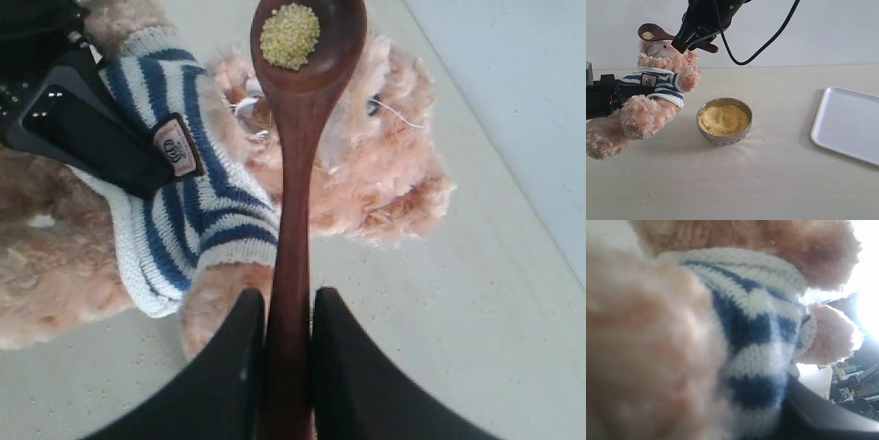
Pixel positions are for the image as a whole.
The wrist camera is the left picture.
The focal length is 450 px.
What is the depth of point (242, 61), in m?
0.202
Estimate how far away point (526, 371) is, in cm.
40.9
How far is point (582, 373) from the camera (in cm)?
41.9
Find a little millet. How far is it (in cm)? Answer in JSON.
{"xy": [289, 35], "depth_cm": 13.1}
